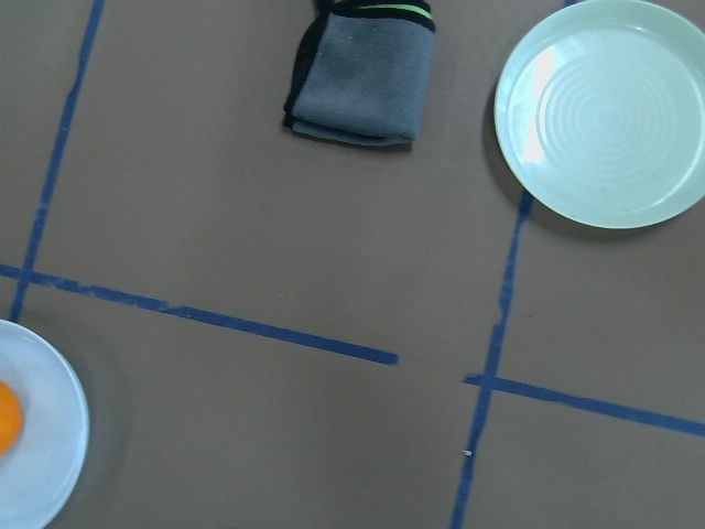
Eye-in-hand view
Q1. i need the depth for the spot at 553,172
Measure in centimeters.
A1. 41.0 cm.

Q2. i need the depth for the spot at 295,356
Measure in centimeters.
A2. 41.3 cm.

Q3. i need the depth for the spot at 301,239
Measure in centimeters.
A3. 42.1 cm.

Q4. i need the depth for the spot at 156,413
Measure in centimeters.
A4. 41.5 cm.

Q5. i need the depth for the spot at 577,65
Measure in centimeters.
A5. 41.9 cm.

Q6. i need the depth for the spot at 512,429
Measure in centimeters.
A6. 39.8 cm.

